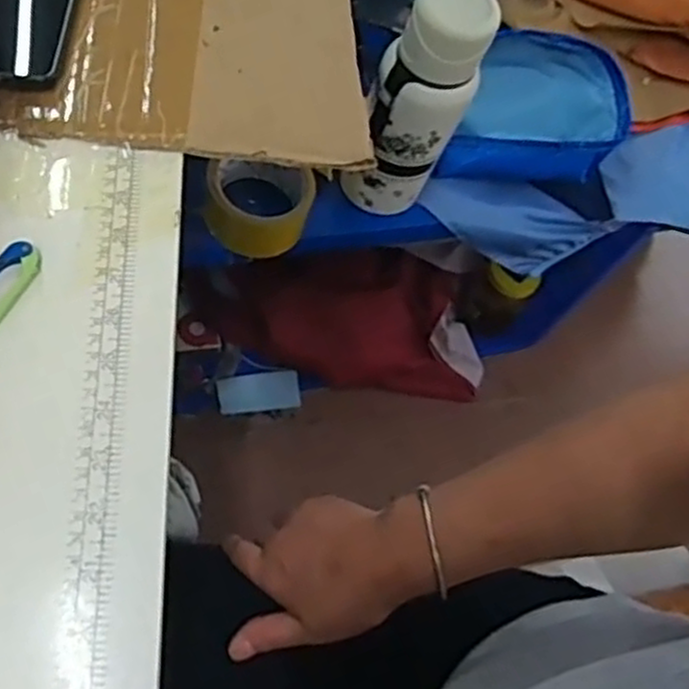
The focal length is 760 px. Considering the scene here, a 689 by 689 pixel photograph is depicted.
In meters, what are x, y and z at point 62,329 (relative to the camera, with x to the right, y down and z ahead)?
(-0.150, -0.008, 0.389)

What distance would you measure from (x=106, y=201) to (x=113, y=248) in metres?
0.032

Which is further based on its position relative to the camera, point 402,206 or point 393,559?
point 402,206

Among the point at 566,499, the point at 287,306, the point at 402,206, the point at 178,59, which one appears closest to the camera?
the point at 566,499

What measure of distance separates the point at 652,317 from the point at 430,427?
0.589m

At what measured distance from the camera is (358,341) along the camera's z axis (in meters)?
1.134

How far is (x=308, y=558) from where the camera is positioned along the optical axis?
0.493 m

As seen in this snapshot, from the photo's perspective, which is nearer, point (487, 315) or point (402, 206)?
point (402, 206)

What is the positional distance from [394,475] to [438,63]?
725mm

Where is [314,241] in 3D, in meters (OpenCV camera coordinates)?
(-0.032, -0.102, 0.743)

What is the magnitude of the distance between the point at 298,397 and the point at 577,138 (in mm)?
566

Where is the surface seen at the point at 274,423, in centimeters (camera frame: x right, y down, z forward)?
(-11.0, 11.4, 115.5)

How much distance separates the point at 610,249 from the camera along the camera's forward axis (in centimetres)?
110.7

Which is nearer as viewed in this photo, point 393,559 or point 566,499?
point 566,499

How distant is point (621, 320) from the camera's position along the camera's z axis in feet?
4.622

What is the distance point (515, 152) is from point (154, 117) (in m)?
0.398

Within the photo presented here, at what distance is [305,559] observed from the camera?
49.3cm

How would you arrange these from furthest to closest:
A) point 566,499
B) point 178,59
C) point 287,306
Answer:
point 287,306 → point 178,59 → point 566,499

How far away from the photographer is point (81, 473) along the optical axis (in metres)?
0.367

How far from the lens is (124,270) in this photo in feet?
1.348

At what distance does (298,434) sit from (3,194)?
789 millimetres

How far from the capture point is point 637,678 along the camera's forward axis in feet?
0.942

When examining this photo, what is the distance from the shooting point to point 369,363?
1149 mm
